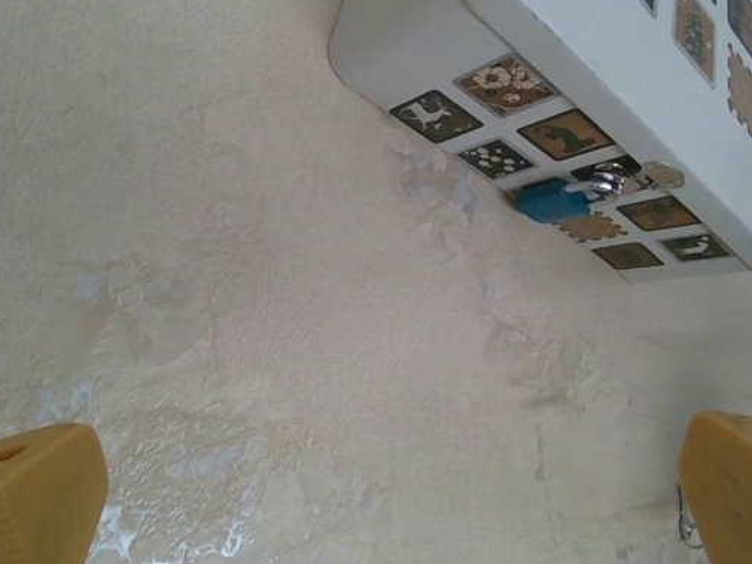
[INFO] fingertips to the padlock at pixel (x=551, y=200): 188mm
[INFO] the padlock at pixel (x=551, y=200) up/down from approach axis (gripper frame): 29mm down
